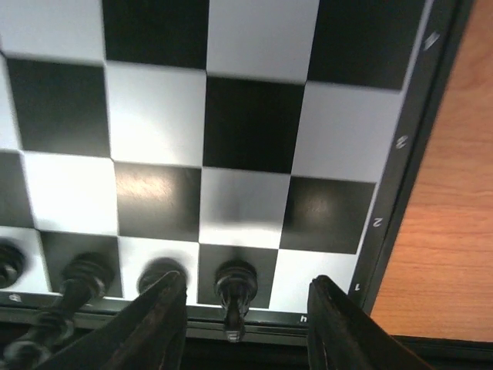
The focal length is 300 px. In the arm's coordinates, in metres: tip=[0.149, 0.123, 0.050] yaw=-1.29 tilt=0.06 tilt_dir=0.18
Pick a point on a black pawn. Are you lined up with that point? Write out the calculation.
Black pawn: at (236, 287)
Where the gripper would land: (250, 245)
Error right in the picture ≈ -0.005 m
Error up in the picture ≈ -0.013 m
Picture right, in the arm's axes = (cos(yaw), sin(yaw)) = (cos(-1.29), sin(-1.29)) = (0.277, -0.961)
Picture up, in the arm's axes = (-sin(yaw), cos(yaw)) = (0.961, 0.277)
Move = error right · picture right + error up · picture up = -0.005 · (0.277, -0.961) + (-0.013) · (0.961, 0.277) = (-0.014, 0.001) m
Target = tip + move = (0.149, 0.123) + (-0.014, 0.001) = (0.135, 0.124) m
Length of the move = √((-0.014)² + 0.001²) = 0.014 m
Lined up (within 0.02 m)? 0.014 < 0.02, so yes
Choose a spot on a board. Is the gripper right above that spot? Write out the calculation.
Board: at (202, 134)
Where the gripper would land: (250, 245)
Error right in the picture ≈ -0.016 m
Error up in the picture ≈ 0.044 m
Picture right, in the arm's axes = (cos(yaw), sin(yaw)) = (cos(-1.29), sin(-1.29)) = (0.277, -0.961)
Picture up, in the arm's axes = (-sin(yaw), cos(yaw)) = (0.961, 0.277)
Move = error right · picture right + error up · picture up = -0.016 · (0.277, -0.961) + 0.044 · (0.961, 0.277) = (0.038, 0.028) m
Target = tip + move = (0.149, 0.123) + (0.038, 0.028) = (0.187, 0.151) m
Length of the move = √(0.038² + 0.028²) = 0.047 m
Lined up (within 0.02 m)? 0.047 ≥ 0.02, so no
